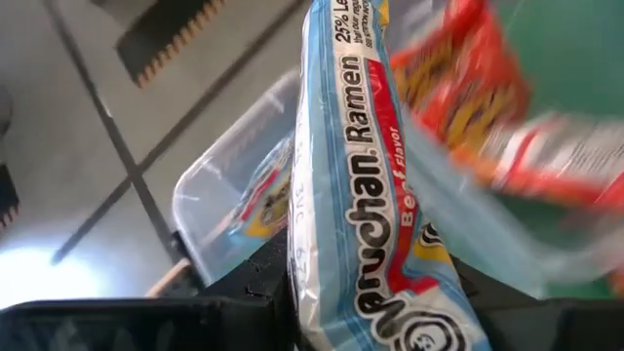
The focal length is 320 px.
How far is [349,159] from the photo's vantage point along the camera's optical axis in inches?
2.74

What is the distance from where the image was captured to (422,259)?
0.233 ft

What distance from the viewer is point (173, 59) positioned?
73.56 inches

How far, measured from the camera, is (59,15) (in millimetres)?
2489

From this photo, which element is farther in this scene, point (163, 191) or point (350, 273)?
point (163, 191)

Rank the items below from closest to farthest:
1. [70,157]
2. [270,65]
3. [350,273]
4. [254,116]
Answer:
[350,273], [254,116], [270,65], [70,157]

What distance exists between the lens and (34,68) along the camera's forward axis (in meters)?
2.46

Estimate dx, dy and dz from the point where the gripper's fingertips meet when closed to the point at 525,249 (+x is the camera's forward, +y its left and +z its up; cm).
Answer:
(8.4, -12.0, -2.5)

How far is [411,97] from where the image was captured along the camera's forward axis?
0.977ft

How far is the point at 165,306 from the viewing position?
0.115 ft

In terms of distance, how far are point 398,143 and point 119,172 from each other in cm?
212.2

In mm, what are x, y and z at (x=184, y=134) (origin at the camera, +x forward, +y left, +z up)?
(1709, 705, 243)

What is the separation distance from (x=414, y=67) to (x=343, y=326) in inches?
11.32

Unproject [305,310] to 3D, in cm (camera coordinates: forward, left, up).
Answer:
(6.1, 0.2, -2.5)

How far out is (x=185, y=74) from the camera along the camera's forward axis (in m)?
1.80

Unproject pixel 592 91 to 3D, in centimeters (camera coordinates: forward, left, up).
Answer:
(31.9, -28.4, 8.9)

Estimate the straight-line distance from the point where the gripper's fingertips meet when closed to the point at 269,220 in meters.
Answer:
0.23

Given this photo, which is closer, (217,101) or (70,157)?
(217,101)

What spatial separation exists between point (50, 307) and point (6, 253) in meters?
2.92

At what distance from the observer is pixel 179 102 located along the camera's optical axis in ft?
5.82

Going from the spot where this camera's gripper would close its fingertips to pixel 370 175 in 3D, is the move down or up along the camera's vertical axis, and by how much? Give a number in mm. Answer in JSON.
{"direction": "up", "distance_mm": 20}

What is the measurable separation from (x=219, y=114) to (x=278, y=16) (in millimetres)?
601

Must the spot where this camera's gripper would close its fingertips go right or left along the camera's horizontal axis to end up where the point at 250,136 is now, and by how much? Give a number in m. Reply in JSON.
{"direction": "left", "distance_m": 0.072}

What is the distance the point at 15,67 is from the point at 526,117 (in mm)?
3597

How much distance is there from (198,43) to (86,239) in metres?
1.32

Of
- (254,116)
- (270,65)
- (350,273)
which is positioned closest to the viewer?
(350,273)
